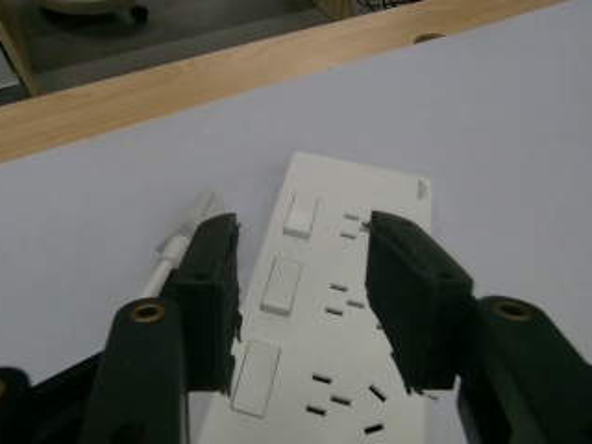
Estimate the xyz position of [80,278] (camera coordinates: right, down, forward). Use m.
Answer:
(-0.119, 0.031, 0.212)

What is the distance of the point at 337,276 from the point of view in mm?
199

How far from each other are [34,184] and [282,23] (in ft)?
5.055

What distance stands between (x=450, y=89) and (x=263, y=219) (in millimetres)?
203

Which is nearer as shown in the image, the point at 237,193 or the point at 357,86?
the point at 237,193

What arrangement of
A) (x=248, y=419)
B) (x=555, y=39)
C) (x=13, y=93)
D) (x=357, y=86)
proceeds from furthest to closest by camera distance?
(x=13, y=93) > (x=555, y=39) > (x=357, y=86) > (x=248, y=419)

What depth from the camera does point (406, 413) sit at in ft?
0.541

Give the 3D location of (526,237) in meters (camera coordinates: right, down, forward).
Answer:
(0.139, 0.010, 0.255)

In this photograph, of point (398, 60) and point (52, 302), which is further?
point (398, 60)

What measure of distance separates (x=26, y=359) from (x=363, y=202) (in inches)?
7.52

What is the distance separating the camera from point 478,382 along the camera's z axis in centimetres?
6.9

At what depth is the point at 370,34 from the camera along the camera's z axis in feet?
1.392

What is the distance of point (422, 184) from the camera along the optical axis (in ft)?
0.790

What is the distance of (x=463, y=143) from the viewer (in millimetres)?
302

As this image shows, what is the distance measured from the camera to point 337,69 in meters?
0.345

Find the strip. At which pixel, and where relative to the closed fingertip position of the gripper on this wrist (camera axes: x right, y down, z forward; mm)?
[332, 313], offset (17, 35, 73)

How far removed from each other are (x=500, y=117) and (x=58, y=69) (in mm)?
1462

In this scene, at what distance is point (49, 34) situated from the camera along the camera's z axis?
1.433m
